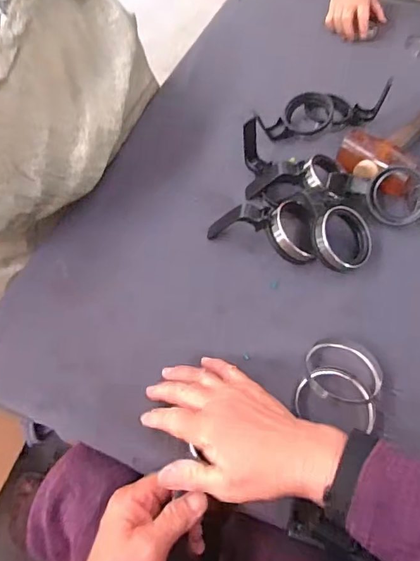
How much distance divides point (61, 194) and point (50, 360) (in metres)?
0.17

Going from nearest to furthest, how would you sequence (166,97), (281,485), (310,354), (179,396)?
1. (281,485)
2. (179,396)
3. (310,354)
4. (166,97)

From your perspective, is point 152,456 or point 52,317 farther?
point 52,317

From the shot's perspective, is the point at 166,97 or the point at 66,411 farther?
the point at 166,97

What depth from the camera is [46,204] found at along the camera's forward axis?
49.0 cm

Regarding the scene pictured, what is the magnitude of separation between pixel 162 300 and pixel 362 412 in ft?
0.75

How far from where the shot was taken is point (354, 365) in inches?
17.39

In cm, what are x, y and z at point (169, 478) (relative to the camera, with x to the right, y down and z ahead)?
(-3.0, 14.7, 36.6)

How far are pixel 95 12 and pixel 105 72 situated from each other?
4.84 inches

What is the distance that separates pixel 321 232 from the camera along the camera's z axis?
479mm

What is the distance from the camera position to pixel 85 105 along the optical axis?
487 millimetres

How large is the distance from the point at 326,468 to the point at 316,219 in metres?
0.25

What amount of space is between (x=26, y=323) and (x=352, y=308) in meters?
0.34

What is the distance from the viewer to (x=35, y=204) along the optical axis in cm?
47.1

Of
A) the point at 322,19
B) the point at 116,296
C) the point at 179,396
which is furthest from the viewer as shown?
the point at 322,19

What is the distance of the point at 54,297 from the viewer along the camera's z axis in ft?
1.60

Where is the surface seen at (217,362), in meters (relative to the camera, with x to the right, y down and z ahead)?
(0.008, 0.075, 0.437)

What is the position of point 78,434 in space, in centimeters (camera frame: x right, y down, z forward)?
(-11.6, 13.4, 42.7)

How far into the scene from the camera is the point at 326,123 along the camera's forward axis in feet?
2.01

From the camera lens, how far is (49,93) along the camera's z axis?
18.48 inches

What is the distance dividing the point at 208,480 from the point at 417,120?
21.09 inches

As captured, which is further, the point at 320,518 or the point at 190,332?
the point at 190,332

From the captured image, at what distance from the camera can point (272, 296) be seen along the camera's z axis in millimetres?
484
